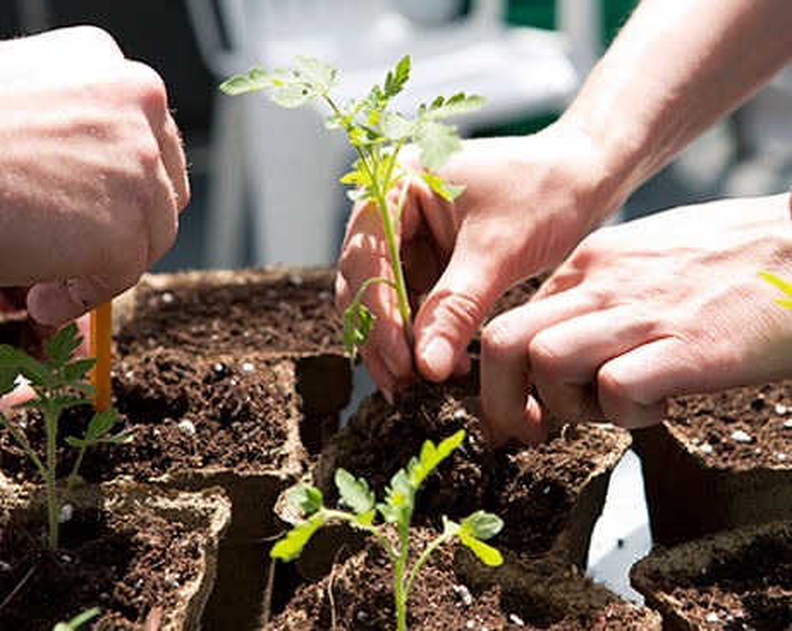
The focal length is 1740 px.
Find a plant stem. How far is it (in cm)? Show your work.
Position in the image: (52, 473)
Endpoints: (50, 401), (54, 549)
Size in pixels = √((54 − 50)² + (549 − 401)²) = 148 px
Actual size ≈ 5.2 cm
Depth = focal length × actual size / size in pixels = 1740 × 5.2 / 148 = 61.1 cm
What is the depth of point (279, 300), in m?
0.860
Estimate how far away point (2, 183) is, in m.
0.574
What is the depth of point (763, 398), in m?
0.745
